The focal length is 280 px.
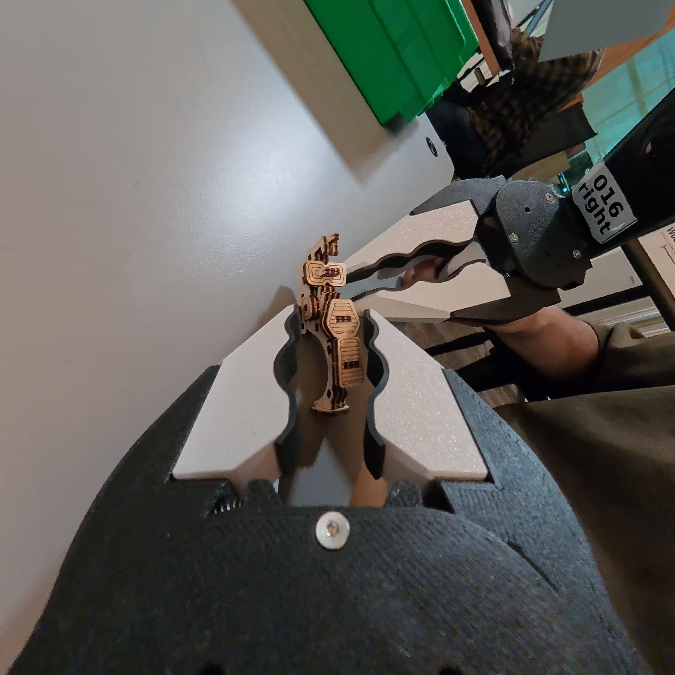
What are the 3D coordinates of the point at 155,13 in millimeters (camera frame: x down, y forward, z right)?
(-181, 158, -101)

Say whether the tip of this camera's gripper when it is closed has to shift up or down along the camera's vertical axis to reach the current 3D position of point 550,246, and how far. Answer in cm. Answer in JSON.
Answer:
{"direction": "up", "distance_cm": 4.1}

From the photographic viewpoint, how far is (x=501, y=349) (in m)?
0.382

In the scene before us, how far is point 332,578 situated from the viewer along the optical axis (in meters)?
0.044

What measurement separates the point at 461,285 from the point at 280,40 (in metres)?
0.262

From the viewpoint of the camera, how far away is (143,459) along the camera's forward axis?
0.215 ft

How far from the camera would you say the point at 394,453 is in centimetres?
6.9

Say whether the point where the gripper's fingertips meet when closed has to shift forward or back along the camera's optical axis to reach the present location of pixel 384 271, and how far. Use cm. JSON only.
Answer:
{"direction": "forward", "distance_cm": 5.0}

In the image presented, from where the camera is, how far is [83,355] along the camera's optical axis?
96 mm

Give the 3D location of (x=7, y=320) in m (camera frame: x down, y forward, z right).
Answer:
(-0.005, 0.087, -0.101)

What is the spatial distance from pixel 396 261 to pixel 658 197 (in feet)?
0.391

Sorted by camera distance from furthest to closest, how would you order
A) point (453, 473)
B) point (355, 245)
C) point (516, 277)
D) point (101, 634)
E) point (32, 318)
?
point (355, 245), point (516, 277), point (32, 318), point (453, 473), point (101, 634)

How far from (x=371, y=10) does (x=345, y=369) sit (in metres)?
0.357

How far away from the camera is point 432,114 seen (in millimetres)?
1549

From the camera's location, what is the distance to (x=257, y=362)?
95 mm

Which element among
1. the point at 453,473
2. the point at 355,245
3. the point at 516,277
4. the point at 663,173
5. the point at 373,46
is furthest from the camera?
the point at 373,46

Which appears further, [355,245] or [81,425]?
[355,245]

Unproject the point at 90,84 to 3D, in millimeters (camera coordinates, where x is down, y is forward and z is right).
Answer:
(-110, 123, -108)

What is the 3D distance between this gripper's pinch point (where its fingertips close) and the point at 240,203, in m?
0.083

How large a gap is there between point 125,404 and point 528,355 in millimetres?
376

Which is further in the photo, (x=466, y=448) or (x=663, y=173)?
(x=663, y=173)

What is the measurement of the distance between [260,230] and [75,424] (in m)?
0.124

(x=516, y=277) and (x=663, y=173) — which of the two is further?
(x=516, y=277)

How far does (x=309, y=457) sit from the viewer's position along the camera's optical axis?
0.474 ft

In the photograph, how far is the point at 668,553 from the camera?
0.545 feet

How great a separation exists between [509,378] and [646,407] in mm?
170

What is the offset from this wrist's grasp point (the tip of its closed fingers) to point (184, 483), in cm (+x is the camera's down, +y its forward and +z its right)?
(4.6, -9.1, -3.3)
